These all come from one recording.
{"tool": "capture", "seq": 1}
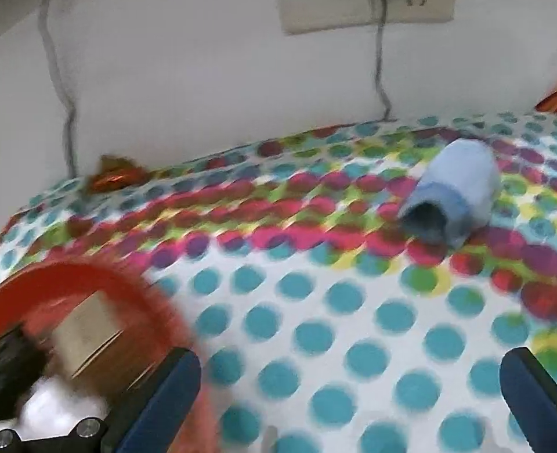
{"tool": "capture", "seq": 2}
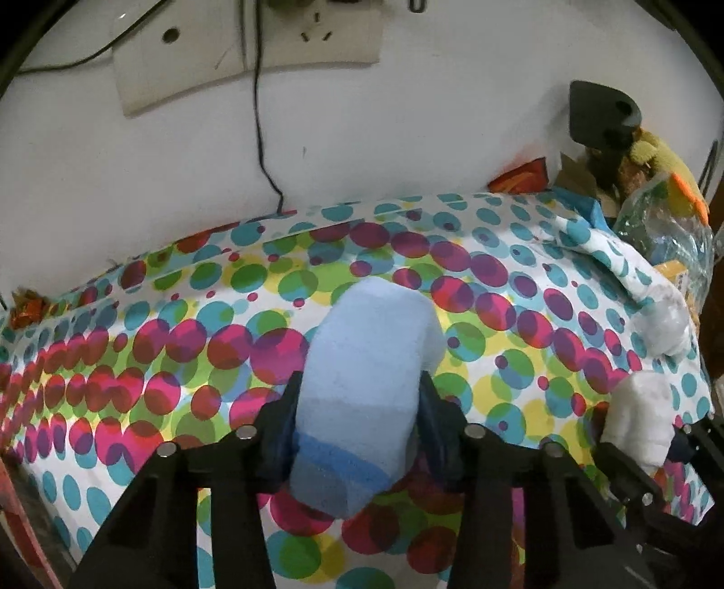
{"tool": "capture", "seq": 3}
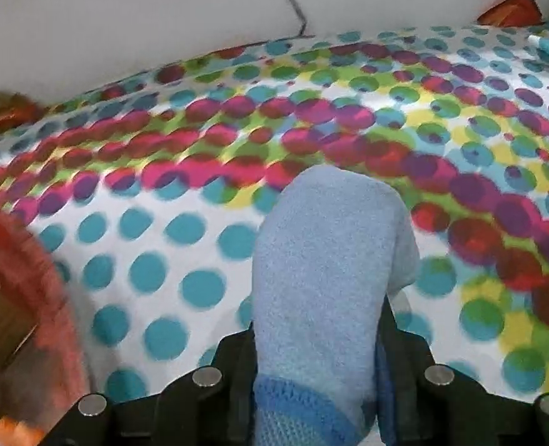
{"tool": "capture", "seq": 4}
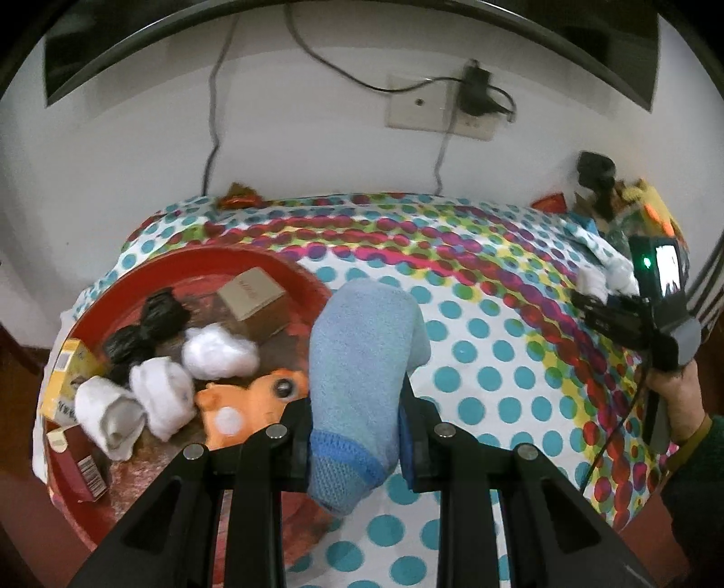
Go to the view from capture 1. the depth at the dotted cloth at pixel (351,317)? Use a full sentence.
In camera coordinates, the dotted cloth at pixel (351,317) has a depth of 8.2 inches.
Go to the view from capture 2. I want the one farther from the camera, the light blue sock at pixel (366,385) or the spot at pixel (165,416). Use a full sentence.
Checking the light blue sock at pixel (366,385) against the spot at pixel (165,416), the farther from the camera turns out to be the spot at pixel (165,416).
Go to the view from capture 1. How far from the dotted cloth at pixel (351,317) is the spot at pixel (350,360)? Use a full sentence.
Measured point to point, the spot at pixel (350,360) and the dotted cloth at pixel (351,317) are 1.1 inches apart.
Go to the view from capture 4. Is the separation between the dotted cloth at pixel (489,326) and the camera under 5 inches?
Nope.
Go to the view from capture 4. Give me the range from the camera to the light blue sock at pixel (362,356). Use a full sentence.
The light blue sock at pixel (362,356) is at a depth of 4.0 inches.
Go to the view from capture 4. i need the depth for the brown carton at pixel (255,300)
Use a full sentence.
The depth of the brown carton at pixel (255,300) is 8.3 inches.
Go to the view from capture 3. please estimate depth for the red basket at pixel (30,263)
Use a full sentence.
The camera is separated from the red basket at pixel (30,263) by 7.1 inches.
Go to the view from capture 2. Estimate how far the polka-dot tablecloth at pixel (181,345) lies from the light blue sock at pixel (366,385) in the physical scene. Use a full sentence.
Measured in 3D, the distance from the light blue sock at pixel (366,385) to the polka-dot tablecloth at pixel (181,345) is 4.6 inches.
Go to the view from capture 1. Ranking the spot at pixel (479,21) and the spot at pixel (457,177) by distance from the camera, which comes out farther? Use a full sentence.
In terms of distance to the camera, between the spot at pixel (479,21) and the spot at pixel (457,177) the larger belongs to the spot at pixel (479,21).
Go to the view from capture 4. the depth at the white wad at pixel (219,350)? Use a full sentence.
The distance between the camera and the white wad at pixel (219,350) comes out to 7.2 inches.
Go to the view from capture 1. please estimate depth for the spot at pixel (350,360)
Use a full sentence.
Looking through the camera, the spot at pixel (350,360) is about 7.4 inches away.
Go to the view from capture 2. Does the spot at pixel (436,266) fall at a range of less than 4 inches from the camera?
Nope.
